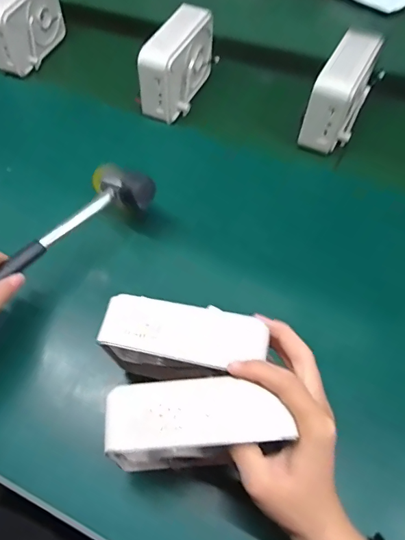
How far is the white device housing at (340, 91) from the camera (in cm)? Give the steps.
Endpoints: (365, 31), (315, 151)
True span ≈ 15.8 cm
Span in pixels = √((365 − 315)² + (151 − 31)²) = 130 px
Focal length ≈ 430 px
Depth = focal length × true span / span in pixels = 430 × 15.8 / 130 = 52.3 cm
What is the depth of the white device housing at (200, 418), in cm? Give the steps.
Endpoints: (104, 435), (293, 419)
True span ≈ 12.9 cm
Span in pixels = √((293 − 104)² + (435 − 419)²) = 190 px
Depth = focal length × true span / span in pixels = 430 × 12.9 / 190 = 29.2 cm
